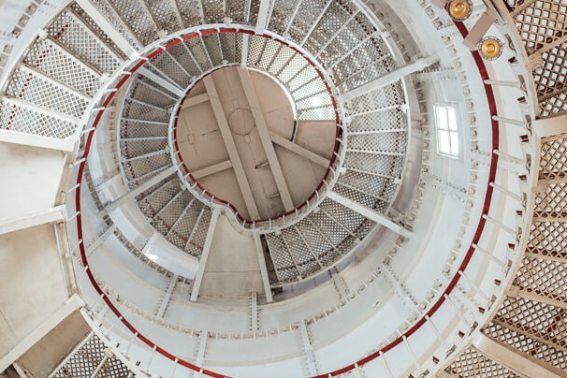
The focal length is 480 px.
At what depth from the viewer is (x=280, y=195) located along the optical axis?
1548 cm

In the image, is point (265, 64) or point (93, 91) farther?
point (265, 64)

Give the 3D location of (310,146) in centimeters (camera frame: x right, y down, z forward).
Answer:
(87, -137, 1555)

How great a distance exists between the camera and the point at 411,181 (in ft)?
38.3

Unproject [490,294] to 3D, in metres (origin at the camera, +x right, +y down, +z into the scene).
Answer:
(3.29, 1.67, 7.55)

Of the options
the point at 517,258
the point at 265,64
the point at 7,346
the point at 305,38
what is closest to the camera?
the point at 517,258

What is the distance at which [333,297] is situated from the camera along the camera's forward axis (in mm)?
12039

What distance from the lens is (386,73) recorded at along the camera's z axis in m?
9.91

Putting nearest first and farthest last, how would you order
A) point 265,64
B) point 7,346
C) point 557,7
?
point 557,7 → point 7,346 → point 265,64

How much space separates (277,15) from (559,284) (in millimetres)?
6925

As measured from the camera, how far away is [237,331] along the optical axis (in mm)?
11704

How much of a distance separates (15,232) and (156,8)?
15.1 feet

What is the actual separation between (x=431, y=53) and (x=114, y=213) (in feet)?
27.5

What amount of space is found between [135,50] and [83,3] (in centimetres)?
121

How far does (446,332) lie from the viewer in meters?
8.23

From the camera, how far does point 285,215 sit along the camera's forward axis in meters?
14.4

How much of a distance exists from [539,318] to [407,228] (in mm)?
4400

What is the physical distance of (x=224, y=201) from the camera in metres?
14.1

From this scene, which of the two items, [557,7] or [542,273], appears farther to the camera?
[542,273]

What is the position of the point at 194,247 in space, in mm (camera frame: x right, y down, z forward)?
(-2534, 1666, 13579)

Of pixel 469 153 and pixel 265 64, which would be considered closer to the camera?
pixel 469 153

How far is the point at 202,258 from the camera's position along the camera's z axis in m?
12.9

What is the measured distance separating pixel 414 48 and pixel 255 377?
25.0 ft
